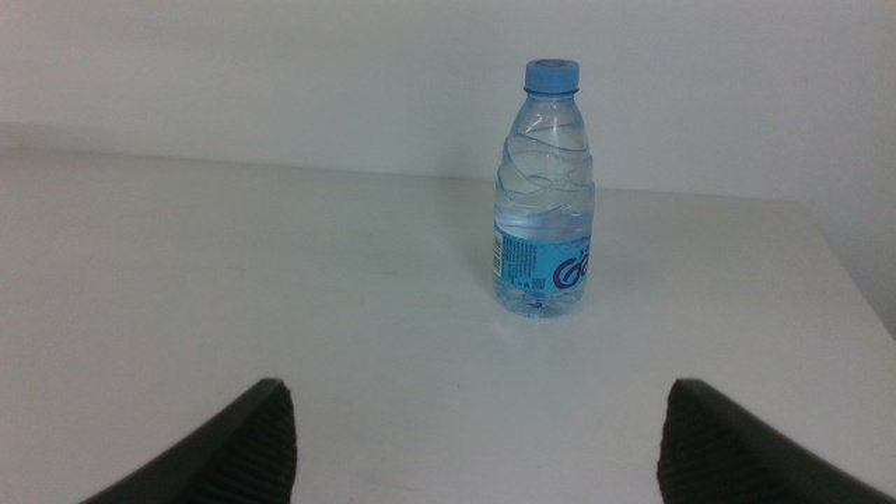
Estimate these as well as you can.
Robot, how far are your fingertips from the bottle at pixel (x=542, y=186)? A rough figure will do. Tell me briefly.
Answer: My estimate: 0.28 m.
